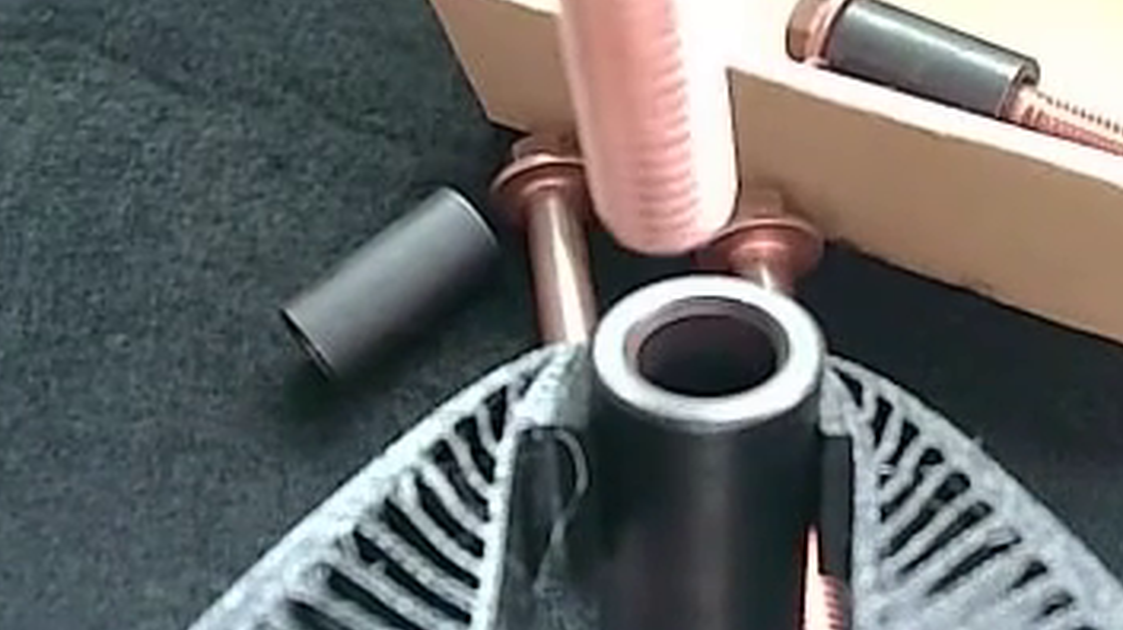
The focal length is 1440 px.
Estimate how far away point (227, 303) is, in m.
0.268
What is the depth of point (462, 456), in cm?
11.2
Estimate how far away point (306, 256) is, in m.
0.273
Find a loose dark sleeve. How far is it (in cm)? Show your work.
Pixel: (392, 287)
Edges: (309, 354), (485, 217)
Size in the image = sqrt((485 - 309)^2 + (354 - 217)^2) = 223 px
True size ≈ 3.8 cm
Depth = focal length * true size / size in the image = 1440 * 3.8 / 223 = 24.5 cm
